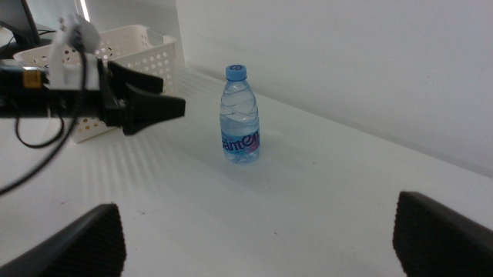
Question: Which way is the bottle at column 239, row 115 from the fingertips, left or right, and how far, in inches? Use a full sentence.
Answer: To be in line with the bottle at column 239, row 115, the fingertips should slide 0.6 in left.

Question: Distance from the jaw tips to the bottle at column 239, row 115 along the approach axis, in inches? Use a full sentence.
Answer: The approach depth from the fingertips to the bottle at column 239, row 115 is about 16.6 in.

